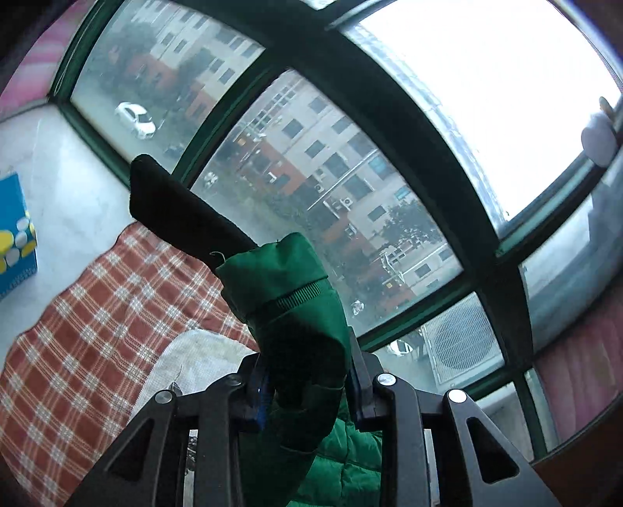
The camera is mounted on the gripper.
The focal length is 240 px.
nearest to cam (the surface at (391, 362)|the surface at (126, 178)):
the surface at (126, 178)
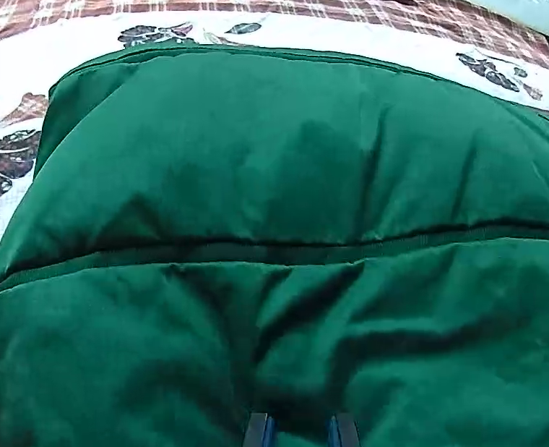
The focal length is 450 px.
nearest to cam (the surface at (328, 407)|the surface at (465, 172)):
the surface at (328, 407)
